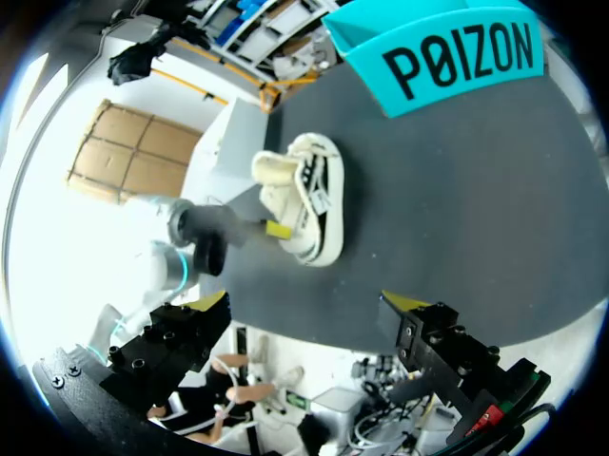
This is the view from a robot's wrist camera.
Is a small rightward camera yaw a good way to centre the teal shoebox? yes
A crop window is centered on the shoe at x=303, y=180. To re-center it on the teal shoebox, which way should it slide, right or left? right
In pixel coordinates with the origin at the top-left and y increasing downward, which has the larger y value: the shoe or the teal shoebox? the shoe
